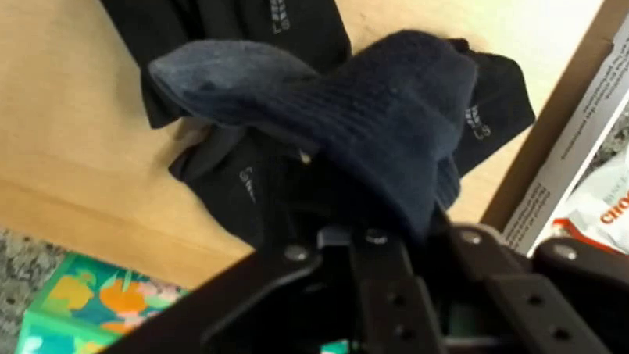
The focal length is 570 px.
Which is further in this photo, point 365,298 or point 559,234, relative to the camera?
point 559,234

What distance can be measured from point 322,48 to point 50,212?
21.5 cm

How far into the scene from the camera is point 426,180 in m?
0.139

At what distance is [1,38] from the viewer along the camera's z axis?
1.166ft

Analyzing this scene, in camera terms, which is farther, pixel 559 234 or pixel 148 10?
pixel 559 234

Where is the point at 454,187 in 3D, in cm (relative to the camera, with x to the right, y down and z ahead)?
(3.9, 0.3, 16.2)

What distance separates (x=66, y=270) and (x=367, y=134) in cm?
30.2

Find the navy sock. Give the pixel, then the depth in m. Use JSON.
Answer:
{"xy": [350, 106], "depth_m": 0.142}

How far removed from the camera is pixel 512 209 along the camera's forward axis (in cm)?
39.9

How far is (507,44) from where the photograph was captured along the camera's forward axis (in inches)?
14.10

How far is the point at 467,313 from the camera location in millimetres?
122

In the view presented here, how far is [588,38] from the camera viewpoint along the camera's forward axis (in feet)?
1.171

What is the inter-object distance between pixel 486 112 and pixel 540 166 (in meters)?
0.071

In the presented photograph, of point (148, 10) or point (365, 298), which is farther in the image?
point (148, 10)

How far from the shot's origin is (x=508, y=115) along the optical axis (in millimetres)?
348

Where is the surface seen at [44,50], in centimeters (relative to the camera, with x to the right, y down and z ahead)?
(-17.3, -8.1, 35.8)

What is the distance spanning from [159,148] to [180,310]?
0.967 feet

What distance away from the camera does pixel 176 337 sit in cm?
9.5
